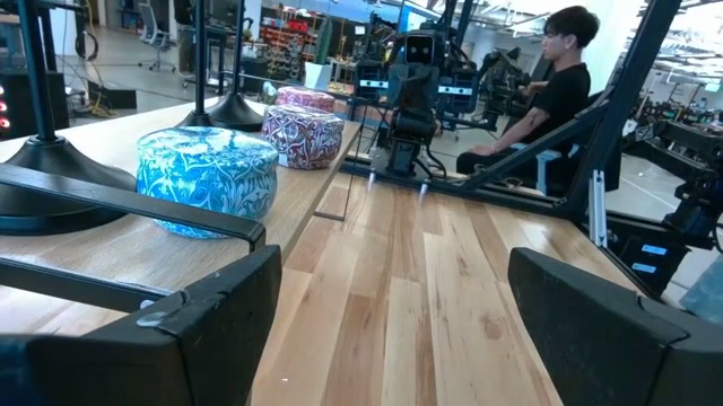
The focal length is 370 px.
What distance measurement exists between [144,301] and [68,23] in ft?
15.118

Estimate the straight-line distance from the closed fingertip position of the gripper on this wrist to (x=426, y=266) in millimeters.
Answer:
384

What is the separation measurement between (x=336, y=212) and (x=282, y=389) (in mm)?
336

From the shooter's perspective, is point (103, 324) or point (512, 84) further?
point (512, 84)

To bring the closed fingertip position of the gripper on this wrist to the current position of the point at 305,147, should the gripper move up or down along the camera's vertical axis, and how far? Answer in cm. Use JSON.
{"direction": "up", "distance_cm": 6.3}

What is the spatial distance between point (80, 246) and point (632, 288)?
0.648 meters

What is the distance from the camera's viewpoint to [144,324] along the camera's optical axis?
0.208 ft

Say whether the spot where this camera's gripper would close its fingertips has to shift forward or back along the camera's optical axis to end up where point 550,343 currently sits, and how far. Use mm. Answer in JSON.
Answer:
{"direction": "back", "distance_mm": 22}

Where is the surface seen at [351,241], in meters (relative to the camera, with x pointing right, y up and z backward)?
(-0.017, -0.049, -0.507)

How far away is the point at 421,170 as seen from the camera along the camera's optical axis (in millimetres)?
801

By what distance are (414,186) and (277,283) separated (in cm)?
68.0

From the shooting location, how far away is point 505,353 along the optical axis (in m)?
0.360

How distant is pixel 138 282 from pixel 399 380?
23.5cm

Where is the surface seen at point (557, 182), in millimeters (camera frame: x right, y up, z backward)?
(431, 54, -812)

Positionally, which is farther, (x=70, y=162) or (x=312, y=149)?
(x=312, y=149)

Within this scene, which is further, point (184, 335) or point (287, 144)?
point (287, 144)

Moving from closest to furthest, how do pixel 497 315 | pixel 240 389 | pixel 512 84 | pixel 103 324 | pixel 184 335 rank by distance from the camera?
pixel 184 335, pixel 240 389, pixel 103 324, pixel 497 315, pixel 512 84

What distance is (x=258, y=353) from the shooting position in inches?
3.55

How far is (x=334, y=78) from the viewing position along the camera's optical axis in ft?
7.010

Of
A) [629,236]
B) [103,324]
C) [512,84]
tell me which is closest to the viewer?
[103,324]

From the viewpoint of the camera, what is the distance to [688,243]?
0.752 meters

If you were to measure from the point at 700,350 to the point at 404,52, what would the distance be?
57.7cm

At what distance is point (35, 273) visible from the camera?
138 millimetres

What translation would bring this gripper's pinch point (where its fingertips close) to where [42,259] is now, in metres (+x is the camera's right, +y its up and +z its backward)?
(-0.136, -0.002, -0.032)

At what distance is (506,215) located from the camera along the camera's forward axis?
716mm

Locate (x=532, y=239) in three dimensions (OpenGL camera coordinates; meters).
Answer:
(0.292, -0.058, -0.632)

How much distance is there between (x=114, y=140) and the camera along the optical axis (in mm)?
270
